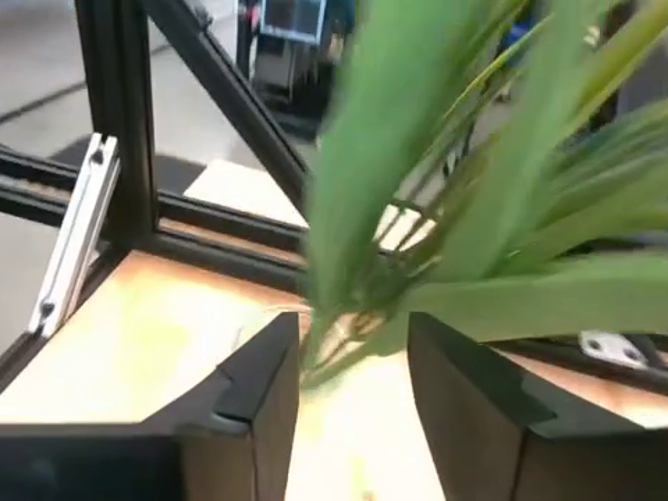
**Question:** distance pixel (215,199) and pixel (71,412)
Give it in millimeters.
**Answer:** Approx. 248 mm.

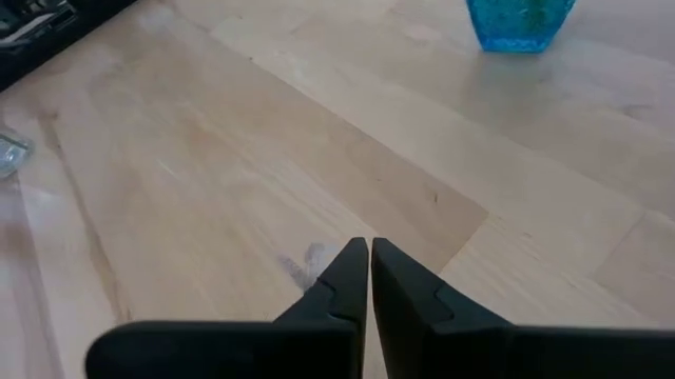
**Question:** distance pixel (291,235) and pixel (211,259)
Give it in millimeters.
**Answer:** Approx. 55 mm.

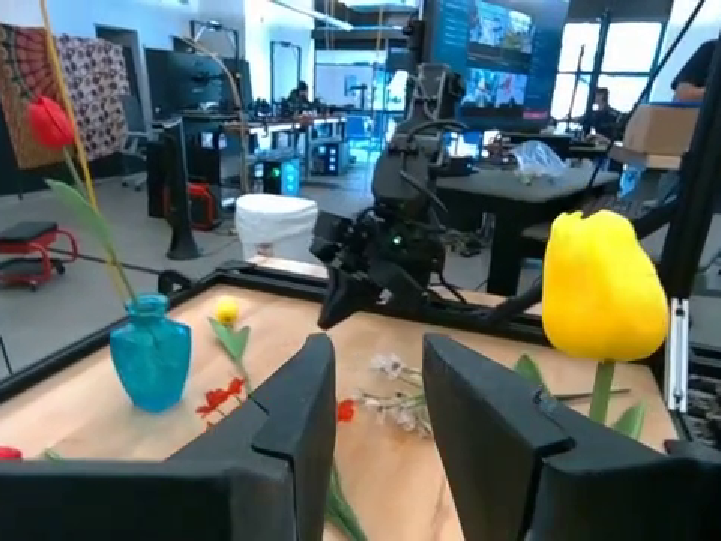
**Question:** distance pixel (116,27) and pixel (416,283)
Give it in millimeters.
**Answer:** Approx. 6060 mm.

